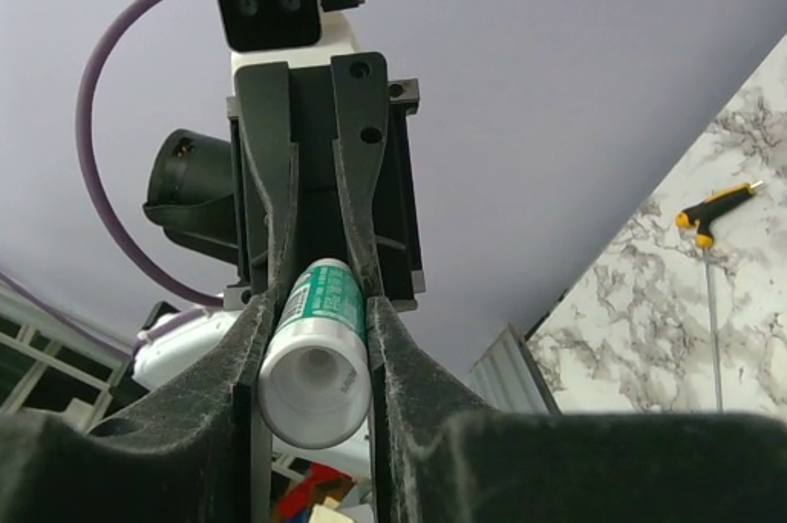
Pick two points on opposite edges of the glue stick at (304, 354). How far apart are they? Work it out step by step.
Real size ≈ 2.0 cm
Endpoints: (265, 354), (366, 354)
Size in the image = 366 − 265 = 101 px
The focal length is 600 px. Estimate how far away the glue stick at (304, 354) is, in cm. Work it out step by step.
Depth = focal length × real size ÷ size in the image = 600 × 2.0 ÷ 101 = 11.9 cm
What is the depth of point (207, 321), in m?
0.457
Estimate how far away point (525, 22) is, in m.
0.682
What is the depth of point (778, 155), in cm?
56.6
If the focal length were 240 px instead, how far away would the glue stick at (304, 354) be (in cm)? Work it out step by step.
Depth = focal length × real size ÷ size in the image = 240 × 2.0 ÷ 101 = 4.8 cm
